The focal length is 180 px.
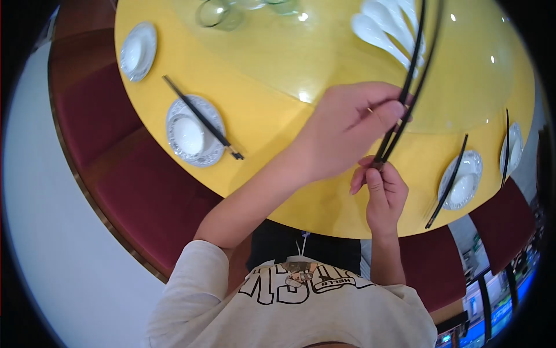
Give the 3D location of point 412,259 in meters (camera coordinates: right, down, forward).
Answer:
(0.488, 0.322, 0.456)

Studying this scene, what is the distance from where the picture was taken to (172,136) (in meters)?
0.352

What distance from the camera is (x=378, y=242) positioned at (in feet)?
0.772

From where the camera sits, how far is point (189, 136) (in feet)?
1.163

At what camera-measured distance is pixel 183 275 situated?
0.610ft

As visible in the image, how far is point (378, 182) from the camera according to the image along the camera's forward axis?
0.667ft

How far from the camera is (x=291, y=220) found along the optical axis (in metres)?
0.456

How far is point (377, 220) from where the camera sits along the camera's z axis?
0.705 feet

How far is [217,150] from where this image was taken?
14.98 inches

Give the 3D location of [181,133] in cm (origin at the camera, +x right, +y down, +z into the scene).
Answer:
(-22.0, -8.4, 35.1)

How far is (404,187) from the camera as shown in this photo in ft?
0.633
